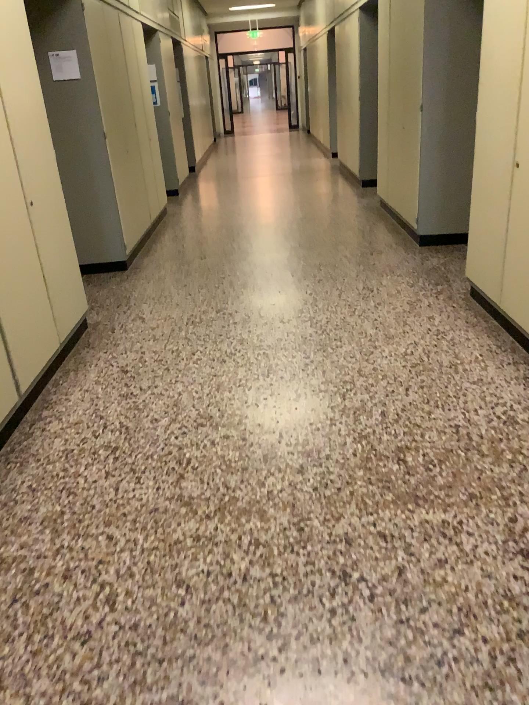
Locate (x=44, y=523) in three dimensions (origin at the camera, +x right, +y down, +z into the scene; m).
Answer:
(-0.83, 0.67, 2.20)

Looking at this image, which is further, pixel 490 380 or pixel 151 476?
pixel 490 380

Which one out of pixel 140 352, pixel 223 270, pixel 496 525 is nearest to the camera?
pixel 496 525

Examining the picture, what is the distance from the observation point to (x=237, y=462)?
2.49m

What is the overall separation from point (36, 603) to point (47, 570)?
0.45 ft

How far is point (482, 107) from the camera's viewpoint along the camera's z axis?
3248 mm

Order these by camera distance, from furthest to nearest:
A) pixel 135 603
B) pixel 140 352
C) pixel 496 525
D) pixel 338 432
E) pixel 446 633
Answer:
pixel 140 352 → pixel 338 432 → pixel 496 525 → pixel 135 603 → pixel 446 633

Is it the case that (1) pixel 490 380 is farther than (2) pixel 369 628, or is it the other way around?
(1) pixel 490 380

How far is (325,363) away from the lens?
3.28m

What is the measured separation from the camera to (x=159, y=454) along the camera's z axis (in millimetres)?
2584

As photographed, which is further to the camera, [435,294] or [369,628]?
[435,294]

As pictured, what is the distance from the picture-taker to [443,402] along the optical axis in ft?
9.14

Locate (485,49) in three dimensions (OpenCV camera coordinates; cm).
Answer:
(119, -159, 314)

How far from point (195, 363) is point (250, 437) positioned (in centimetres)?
88

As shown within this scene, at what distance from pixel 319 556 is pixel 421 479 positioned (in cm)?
57

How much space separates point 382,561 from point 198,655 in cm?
65

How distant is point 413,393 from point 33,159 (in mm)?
2317

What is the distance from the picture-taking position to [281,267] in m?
4.95

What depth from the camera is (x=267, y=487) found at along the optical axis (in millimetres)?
2312

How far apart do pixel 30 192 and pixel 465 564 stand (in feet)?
8.78

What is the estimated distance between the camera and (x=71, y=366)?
3510mm

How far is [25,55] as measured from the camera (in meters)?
2.96

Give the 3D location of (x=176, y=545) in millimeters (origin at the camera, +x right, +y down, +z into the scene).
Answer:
(-304, 701, 2043)
